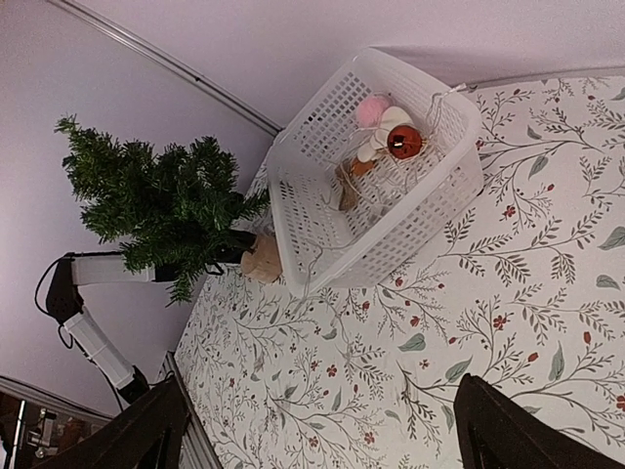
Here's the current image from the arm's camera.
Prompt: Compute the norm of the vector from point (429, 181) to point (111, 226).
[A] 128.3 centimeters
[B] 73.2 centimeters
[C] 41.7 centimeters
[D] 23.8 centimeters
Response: C

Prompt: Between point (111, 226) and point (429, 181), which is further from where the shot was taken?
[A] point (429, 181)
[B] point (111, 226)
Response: B

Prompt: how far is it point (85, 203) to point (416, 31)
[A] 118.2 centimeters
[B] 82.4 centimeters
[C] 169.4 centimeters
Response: B

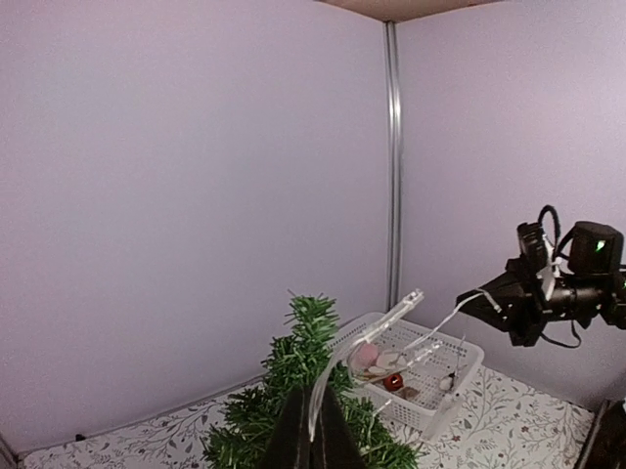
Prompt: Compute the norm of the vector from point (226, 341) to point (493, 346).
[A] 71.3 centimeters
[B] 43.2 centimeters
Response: A

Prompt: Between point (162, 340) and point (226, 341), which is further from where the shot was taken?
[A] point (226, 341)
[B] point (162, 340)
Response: A

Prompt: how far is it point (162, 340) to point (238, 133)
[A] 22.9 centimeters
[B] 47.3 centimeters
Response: B

